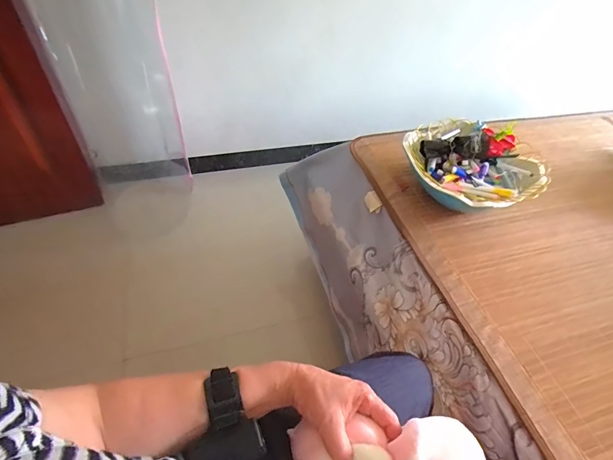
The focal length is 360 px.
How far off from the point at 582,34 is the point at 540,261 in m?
1.787

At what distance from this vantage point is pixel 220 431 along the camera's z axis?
1.214 ft

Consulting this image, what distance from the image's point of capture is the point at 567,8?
1707 millimetres

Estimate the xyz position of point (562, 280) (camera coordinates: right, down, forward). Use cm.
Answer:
(49.1, 9.7, 69.8)

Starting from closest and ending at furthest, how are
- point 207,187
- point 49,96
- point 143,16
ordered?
point 143,16, point 49,96, point 207,187

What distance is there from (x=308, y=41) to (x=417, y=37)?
0.551 metres

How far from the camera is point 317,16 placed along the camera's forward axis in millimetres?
1169

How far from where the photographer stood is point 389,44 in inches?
57.01

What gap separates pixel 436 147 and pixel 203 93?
30.98 inches

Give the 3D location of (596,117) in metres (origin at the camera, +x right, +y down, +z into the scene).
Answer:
(0.932, -0.363, 1.172)

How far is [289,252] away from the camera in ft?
5.238

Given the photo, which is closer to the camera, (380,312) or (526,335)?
(526,335)

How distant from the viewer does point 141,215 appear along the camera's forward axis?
4.718 ft

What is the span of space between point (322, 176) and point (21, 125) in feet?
2.852

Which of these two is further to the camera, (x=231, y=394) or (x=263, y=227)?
(x=263, y=227)

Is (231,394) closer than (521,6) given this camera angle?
Yes

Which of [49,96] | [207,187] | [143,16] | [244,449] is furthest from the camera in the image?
[207,187]

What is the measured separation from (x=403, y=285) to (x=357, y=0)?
3.345ft

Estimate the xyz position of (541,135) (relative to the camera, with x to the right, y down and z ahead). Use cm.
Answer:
(67.0, -26.9, 103.8)

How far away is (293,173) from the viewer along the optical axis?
1.076 metres

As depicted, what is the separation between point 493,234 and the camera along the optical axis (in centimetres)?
77.0

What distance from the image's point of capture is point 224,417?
0.378m

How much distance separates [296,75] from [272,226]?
1.994 ft
